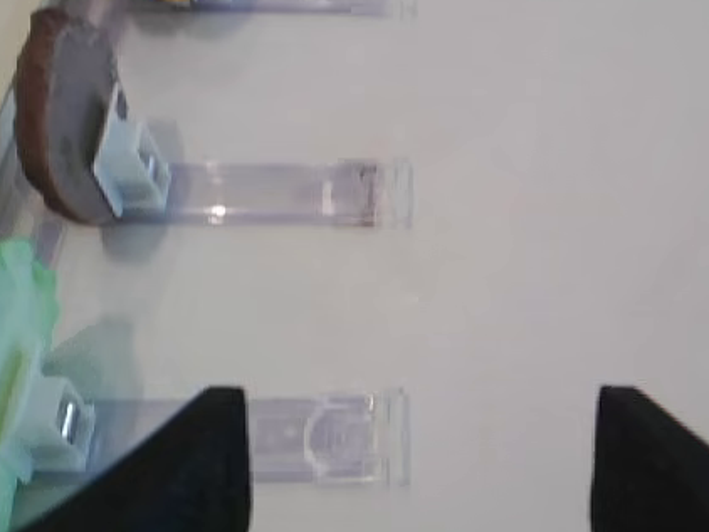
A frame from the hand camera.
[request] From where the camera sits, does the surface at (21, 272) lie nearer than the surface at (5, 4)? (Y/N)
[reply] Y.
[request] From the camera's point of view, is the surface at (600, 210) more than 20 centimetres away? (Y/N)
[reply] Y.
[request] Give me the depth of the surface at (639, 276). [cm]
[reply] 37.4 centimetres.
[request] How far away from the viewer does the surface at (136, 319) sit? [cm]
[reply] 37.6 centimetres.
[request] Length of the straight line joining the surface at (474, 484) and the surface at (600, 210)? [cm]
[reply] 15.3 centimetres.
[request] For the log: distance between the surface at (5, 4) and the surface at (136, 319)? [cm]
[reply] 23.5 centimetres.
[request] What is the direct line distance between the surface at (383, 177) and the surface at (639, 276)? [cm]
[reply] 13.4 centimetres.
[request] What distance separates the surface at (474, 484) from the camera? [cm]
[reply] 32.5 centimetres.
